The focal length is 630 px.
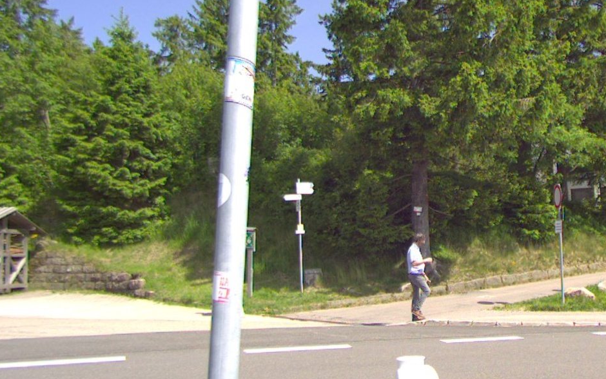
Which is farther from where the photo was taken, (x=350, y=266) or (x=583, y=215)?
(x=583, y=215)

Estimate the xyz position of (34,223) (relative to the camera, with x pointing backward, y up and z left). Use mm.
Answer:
(-25259, -1226, 9494)

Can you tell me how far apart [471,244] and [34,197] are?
724 inches

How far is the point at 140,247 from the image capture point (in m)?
24.6

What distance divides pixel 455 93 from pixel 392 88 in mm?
1663

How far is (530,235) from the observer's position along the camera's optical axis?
20.9m

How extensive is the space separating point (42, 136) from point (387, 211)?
16080 millimetres

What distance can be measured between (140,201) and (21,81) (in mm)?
7621

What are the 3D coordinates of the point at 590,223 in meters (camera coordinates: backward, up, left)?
(-22.11, -1.19, -10.65)

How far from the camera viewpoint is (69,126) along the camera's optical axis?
1023 inches

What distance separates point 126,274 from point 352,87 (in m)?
10.7

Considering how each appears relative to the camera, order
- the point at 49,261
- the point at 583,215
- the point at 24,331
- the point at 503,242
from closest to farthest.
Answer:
the point at 24,331 < the point at 503,242 < the point at 583,215 < the point at 49,261

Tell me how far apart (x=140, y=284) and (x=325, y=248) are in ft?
19.7

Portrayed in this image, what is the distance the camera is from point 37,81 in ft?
94.5

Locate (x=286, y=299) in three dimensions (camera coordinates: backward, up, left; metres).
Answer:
(-17.28, -2.83, 0.40)

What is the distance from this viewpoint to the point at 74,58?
3129 cm

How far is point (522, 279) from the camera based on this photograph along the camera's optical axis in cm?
1843

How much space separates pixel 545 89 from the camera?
1618cm

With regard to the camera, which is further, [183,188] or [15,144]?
[15,144]

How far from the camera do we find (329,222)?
22.3 meters

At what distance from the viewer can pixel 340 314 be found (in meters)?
14.9

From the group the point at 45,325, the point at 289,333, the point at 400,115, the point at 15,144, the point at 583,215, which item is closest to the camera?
the point at 289,333

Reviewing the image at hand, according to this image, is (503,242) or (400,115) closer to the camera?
(400,115)
